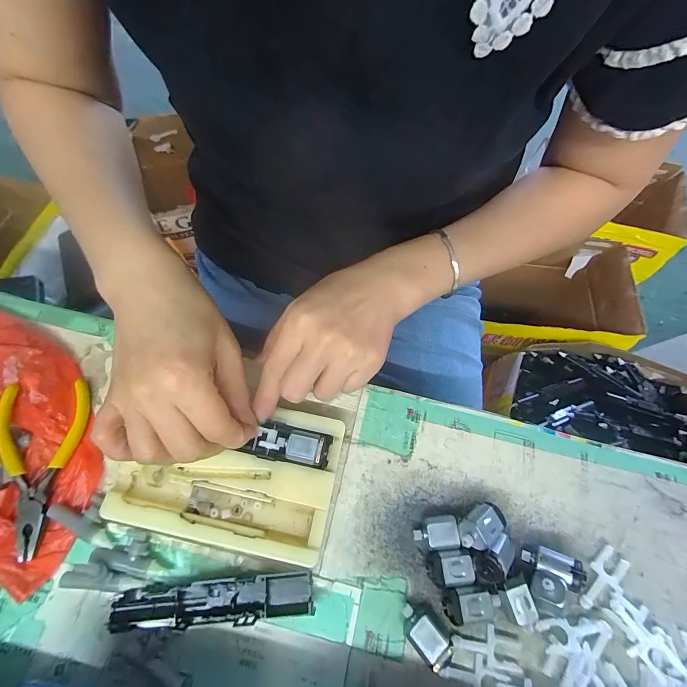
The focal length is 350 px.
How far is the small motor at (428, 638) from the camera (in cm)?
20.6
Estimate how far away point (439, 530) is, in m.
0.219
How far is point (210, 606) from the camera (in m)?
0.204
